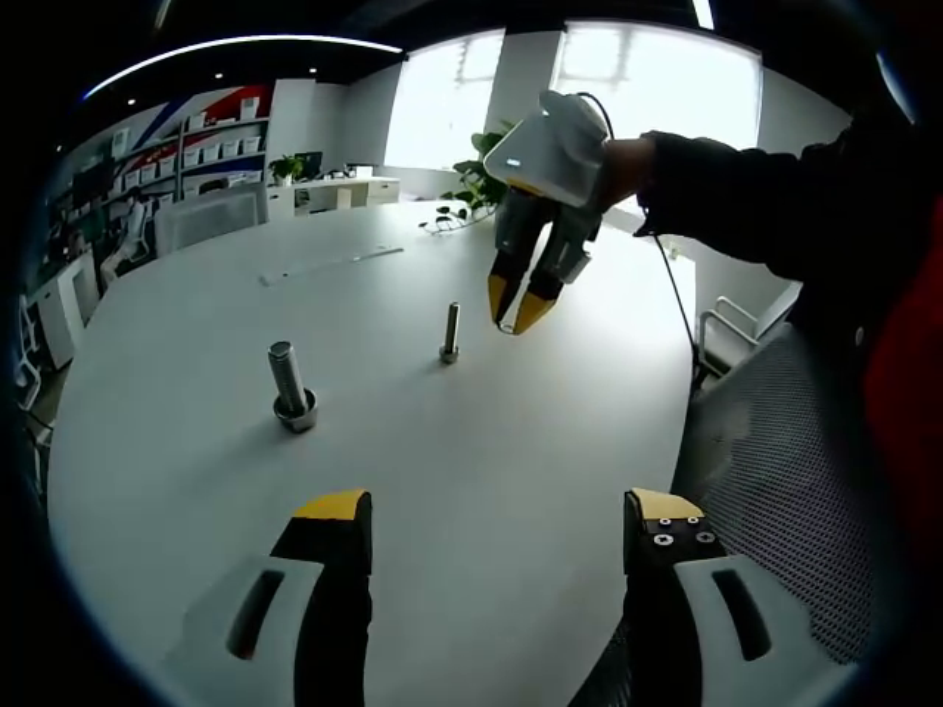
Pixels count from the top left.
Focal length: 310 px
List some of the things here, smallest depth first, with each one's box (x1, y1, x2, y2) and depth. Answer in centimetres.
1. silver metal bolt: [268, 342, 306, 415]; 17.5 cm
2. silver metal bolt: [439, 302, 460, 364]; 30.1 cm
3. white cabinet: [267, 187, 295, 221]; 206.8 cm
4. green potted plant: [268, 156, 304, 187]; 224.8 cm
5. black computer monitor: [296, 152, 323, 180]; 299.0 cm
6. white desk: [267, 177, 399, 219]; 320.8 cm
7. white cabinet: [367, 181, 399, 206]; 339.4 cm

